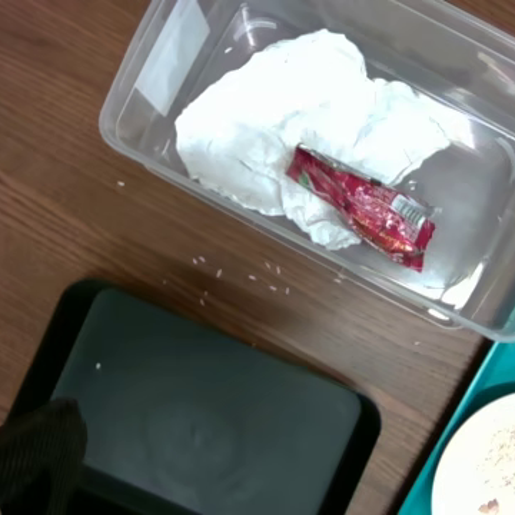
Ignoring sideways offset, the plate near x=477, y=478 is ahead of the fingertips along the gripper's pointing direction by 200 millimeters.
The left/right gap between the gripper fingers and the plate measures 141 millimeters to the right.
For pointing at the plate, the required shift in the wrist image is down.
